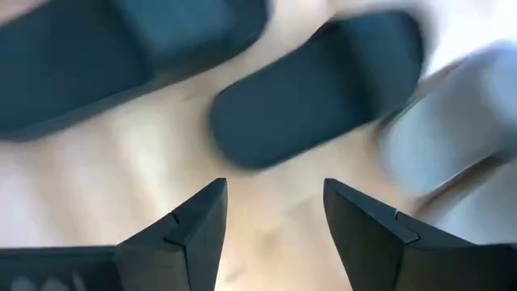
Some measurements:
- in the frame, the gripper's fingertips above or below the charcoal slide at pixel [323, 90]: below
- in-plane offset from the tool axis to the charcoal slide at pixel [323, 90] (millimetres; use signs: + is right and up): [50, 18]
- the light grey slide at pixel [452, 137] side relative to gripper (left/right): right
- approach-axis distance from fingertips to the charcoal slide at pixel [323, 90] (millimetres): 149
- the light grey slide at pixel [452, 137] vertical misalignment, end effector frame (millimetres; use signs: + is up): -26
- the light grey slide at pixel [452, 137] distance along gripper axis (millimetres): 144
